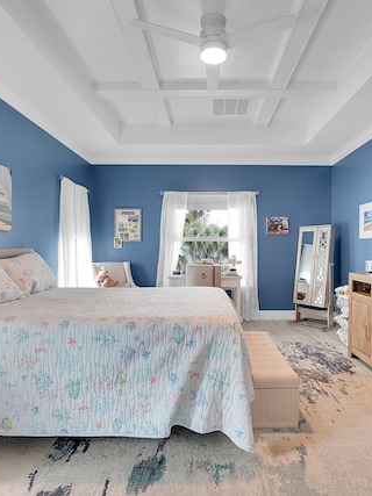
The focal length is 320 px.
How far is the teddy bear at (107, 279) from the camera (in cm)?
443.4
